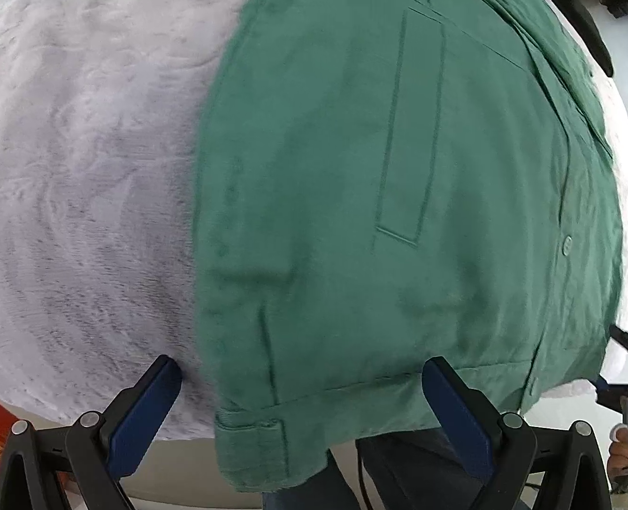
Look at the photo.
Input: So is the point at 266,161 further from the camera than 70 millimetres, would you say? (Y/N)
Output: Y
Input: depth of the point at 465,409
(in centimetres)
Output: About 7.4 centimetres.
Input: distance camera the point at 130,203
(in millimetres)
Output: Around 104 millimetres.
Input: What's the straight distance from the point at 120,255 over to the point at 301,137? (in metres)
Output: Roughly 0.089 metres in a straight line.
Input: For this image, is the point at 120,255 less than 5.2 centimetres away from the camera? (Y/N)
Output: N
